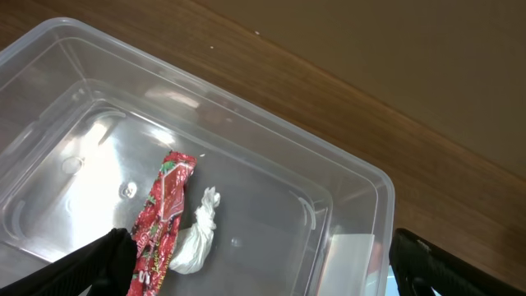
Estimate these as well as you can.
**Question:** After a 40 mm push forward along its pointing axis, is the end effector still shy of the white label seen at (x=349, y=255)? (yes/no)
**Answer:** Yes.

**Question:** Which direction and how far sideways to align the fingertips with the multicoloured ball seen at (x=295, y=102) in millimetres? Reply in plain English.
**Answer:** I don't see a multicoloured ball.

